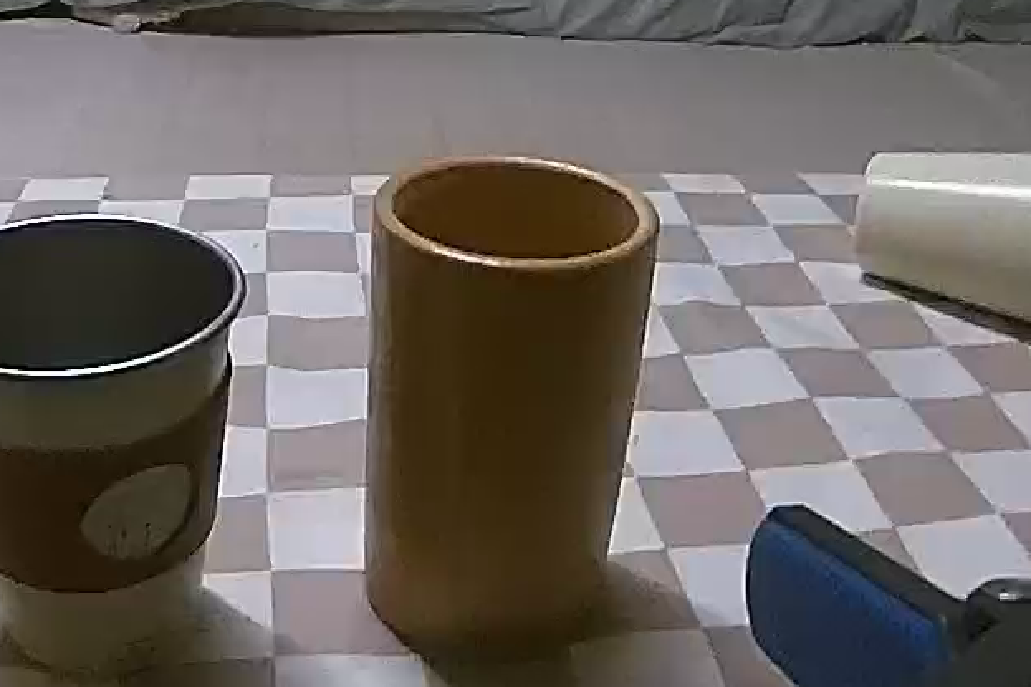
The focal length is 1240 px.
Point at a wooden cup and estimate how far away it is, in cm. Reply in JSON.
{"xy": [512, 277], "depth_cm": 27.7}
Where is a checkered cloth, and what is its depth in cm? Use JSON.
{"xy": [972, 449], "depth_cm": 40.9}
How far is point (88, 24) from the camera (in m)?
1.138
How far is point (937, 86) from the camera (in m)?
1.056
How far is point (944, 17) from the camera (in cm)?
119.1
